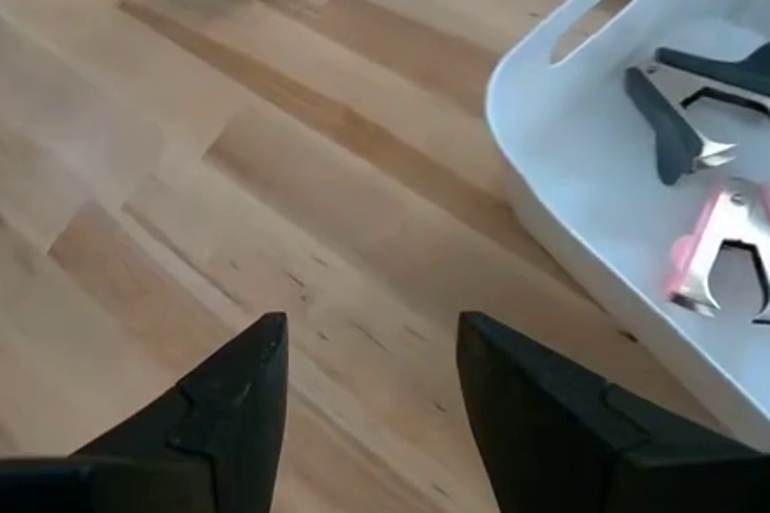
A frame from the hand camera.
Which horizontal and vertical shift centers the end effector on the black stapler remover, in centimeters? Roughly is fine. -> The offset is 14 cm to the right and 4 cm up.
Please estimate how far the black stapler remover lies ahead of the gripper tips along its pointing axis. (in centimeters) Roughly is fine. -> Around 11 cm forward.
